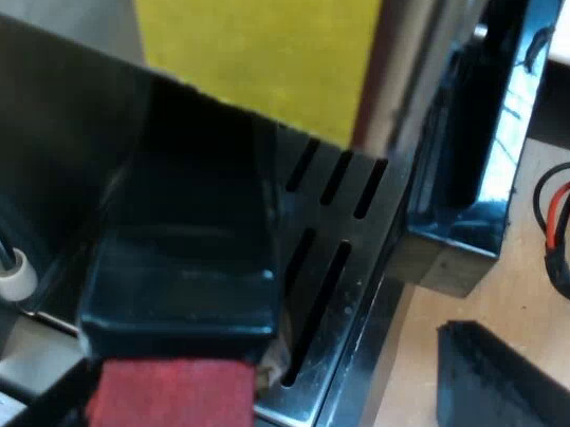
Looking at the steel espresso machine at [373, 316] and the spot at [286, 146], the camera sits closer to the steel espresso machine at [373, 316].
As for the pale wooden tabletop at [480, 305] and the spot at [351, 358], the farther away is the pale wooden tabletop at [480, 305].
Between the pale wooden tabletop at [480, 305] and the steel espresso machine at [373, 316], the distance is 9.0 cm.
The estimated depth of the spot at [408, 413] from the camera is 27.9 cm.
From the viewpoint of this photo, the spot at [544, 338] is 30.6 cm away.
